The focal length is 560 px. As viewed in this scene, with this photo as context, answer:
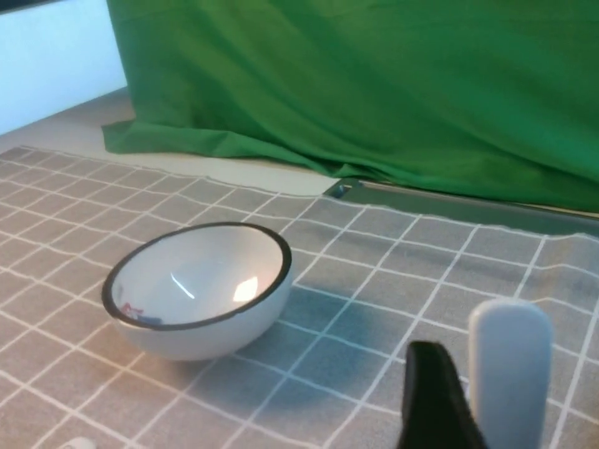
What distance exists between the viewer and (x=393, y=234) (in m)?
0.45

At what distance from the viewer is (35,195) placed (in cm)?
61.6

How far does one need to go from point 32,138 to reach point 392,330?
63.4 centimetres

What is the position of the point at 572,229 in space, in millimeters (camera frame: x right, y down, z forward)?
(205, 4, 419)

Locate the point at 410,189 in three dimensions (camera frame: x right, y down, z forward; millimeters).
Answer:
(101, -31, 509)

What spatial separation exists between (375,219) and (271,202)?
0.11 m

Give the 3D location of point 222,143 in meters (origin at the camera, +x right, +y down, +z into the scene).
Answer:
(-0.085, -0.089, 0.630)

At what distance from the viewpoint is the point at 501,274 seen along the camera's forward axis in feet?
1.26

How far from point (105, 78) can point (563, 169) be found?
144.9cm

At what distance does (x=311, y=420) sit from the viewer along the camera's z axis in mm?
302

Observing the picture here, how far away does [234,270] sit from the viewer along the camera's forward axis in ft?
1.24

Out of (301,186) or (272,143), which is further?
(272,143)

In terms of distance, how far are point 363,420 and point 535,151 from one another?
0.27 meters

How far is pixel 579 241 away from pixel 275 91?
0.32m

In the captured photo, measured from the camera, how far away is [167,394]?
334 millimetres

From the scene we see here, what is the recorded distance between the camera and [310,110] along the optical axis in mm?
560

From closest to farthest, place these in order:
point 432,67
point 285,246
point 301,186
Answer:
point 285,246, point 432,67, point 301,186

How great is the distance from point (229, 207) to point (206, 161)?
0.12 metres

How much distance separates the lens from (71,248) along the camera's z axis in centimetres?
50.3

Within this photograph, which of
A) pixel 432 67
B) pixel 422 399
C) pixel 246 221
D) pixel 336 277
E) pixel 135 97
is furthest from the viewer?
pixel 135 97

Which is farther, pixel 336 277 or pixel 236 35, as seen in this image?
pixel 236 35

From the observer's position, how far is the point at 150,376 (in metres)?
0.35

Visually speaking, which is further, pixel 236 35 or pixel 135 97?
pixel 135 97
